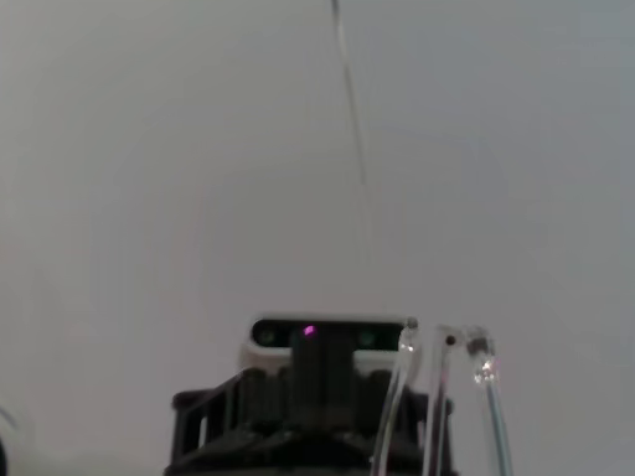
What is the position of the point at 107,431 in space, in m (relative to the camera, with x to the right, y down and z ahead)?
(-0.201, 0.185, 0.718)

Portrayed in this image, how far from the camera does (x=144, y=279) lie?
740 millimetres

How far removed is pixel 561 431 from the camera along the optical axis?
0.709 metres

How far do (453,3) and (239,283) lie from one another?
0.356m

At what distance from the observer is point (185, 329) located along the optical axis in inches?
28.77

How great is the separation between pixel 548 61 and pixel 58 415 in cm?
59.2

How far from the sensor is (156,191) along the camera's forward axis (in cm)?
75.4

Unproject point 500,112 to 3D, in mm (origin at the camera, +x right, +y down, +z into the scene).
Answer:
(182, -125, 754)

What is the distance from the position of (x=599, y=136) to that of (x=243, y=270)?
0.374 metres

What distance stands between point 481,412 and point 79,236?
1.404 feet

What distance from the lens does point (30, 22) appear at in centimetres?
78.7

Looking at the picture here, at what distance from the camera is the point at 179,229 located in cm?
74.7

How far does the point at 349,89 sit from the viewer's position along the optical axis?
762mm

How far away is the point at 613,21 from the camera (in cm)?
75.9

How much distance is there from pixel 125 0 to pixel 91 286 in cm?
29.8

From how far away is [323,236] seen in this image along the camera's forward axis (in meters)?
0.741

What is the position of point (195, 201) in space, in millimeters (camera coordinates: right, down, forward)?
(-122, -37, 751)

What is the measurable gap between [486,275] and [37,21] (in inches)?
20.76
